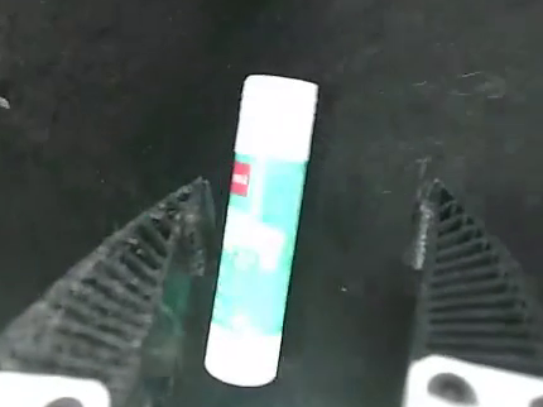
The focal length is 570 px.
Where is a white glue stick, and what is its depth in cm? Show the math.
Location: (259, 235)
Endpoints: (238, 384), (282, 78)
Apparent size = √((282 − 238)² + (384 − 78)²) = 309 px
True size ≈ 8.4 cm
Distance from the camera = focal length × true size ÷ apparent size = 570 × 8.4 ÷ 309 = 15.5 cm
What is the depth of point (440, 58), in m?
0.177
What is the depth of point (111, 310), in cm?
9.5
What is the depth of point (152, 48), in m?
0.176
